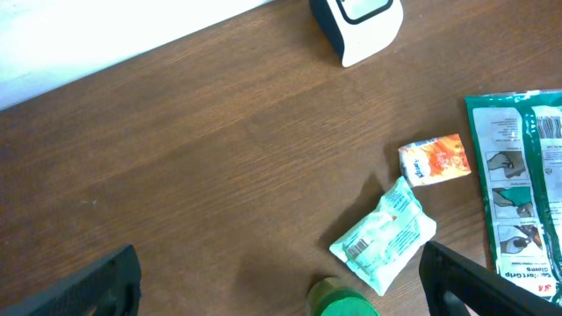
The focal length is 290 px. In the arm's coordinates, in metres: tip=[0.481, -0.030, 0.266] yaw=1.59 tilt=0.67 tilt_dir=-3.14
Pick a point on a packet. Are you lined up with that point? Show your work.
Packet: at (375, 248)
Where the gripper would land, going straight down: (279, 231)
Offset right in the picture ≈ 0.116 m
Offset up in the picture ≈ -0.019 m
Picture right, in the arm's axes = (cos(yaw), sin(yaw)) = (cos(1.59), sin(1.59)) = (-0.019, 1.000)
Picture up, in the arm's axes = (-sin(yaw), cos(yaw)) = (-1.000, -0.019)
Move = offset right × picture right + offset up × picture up = 0.116 × (-0.019, 1.000) + (-0.019) × (-1.000, -0.019) = (0.017, 0.116) m
Goal = tip + move = (0.481, -0.030) + (0.017, 0.116) = (0.498, 0.086) m
Length of the move = √(0.017² + 0.116²) = 0.117 m
Lined up (within 0.02 m)? 0.117 ≥ 0.02, so no
